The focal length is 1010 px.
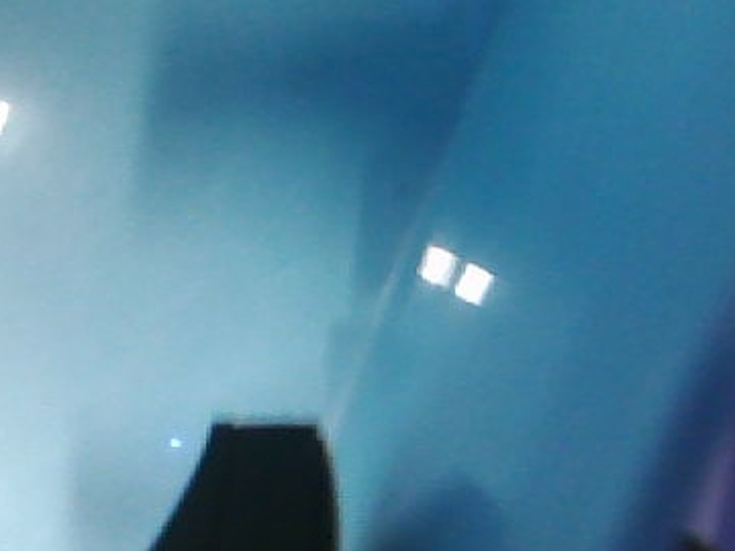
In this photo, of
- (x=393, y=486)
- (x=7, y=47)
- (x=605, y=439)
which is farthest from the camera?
(x=7, y=47)

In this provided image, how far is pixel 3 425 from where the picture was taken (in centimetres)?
16.4

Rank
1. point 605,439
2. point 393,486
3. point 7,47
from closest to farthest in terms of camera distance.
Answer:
point 605,439
point 393,486
point 7,47

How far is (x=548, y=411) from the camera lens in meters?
0.103

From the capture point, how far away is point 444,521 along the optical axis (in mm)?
96

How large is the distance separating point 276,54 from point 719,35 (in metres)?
0.078

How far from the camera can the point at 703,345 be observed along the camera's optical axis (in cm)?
15.9

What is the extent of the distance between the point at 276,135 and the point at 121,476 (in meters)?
0.061

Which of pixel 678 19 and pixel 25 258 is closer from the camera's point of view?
pixel 678 19

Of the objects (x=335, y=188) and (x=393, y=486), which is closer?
(x=393, y=486)

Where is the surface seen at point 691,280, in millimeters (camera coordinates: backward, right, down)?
(-111, 36, 1)

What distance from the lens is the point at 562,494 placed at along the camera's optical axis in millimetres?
91

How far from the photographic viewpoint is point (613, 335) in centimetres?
10.6

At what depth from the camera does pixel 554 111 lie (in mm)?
132

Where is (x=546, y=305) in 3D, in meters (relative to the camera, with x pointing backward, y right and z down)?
(-0.115, 0.020, 0.003)

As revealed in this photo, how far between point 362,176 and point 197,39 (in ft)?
0.115

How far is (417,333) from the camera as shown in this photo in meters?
0.153

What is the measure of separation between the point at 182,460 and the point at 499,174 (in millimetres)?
71

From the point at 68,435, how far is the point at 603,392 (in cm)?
9.8

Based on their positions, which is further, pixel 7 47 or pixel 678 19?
pixel 7 47

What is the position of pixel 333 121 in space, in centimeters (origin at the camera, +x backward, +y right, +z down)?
(-16.8, -0.6, -2.6)

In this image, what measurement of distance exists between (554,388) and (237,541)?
0.038 metres

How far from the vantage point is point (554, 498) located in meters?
0.090
